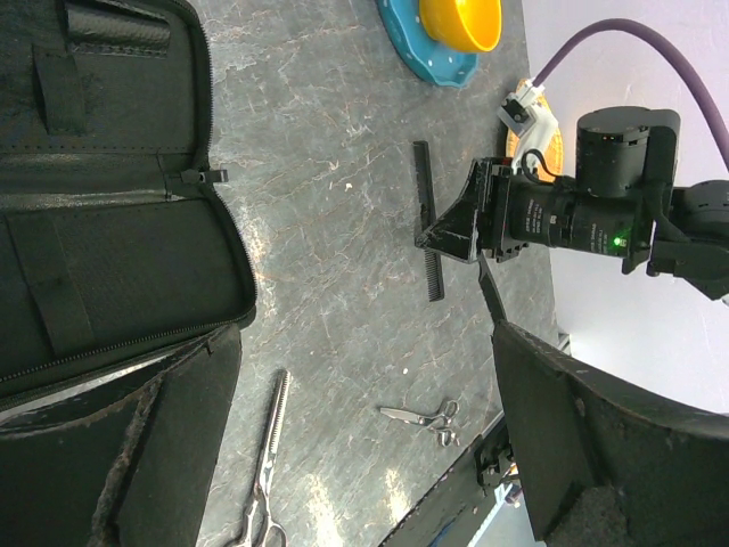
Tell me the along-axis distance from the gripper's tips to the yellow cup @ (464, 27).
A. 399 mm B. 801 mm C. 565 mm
A
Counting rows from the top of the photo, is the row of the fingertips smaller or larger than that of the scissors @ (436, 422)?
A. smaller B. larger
A
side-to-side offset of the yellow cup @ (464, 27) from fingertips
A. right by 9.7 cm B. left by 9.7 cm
A
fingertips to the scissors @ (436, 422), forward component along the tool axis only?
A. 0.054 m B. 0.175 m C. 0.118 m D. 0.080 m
C
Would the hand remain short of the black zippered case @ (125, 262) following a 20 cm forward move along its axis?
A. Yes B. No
B
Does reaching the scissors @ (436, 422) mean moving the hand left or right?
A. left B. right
B
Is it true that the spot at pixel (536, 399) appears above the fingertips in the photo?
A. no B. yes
A
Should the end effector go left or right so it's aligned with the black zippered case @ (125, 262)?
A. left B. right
A
